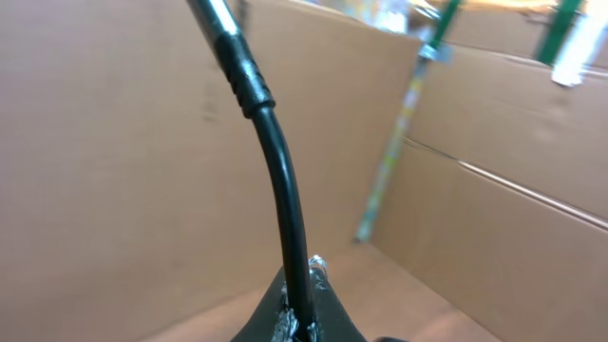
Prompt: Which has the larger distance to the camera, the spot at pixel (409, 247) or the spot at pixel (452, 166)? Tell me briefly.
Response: The spot at pixel (409, 247).

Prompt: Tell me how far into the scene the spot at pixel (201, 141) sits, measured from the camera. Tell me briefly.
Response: 59.7 cm, roughly.

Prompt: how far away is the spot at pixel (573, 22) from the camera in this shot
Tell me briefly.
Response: About 68.9 cm from the camera.

